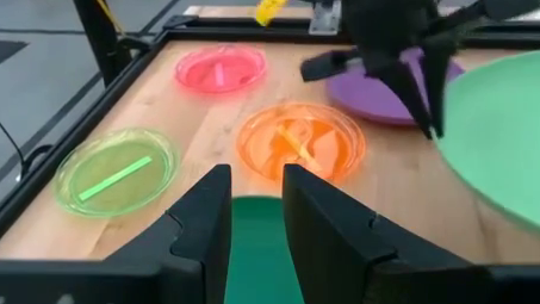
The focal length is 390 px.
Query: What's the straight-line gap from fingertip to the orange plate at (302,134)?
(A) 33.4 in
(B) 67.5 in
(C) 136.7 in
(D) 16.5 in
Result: D
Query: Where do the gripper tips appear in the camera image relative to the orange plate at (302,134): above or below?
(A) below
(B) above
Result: A
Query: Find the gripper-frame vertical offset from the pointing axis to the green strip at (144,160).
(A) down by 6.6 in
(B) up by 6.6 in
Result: A
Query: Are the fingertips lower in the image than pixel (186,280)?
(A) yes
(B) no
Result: B
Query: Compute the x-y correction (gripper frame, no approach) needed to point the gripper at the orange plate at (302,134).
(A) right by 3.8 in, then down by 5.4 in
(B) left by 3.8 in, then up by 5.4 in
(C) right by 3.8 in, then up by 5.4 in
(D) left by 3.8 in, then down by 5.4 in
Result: A
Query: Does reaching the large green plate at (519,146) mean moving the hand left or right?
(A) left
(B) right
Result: B
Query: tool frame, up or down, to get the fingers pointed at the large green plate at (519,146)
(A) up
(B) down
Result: B
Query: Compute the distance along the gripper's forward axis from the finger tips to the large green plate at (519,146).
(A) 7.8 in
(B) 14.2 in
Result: A
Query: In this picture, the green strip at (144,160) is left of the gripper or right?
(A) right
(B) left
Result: B
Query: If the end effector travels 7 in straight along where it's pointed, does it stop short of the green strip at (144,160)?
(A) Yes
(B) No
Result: A
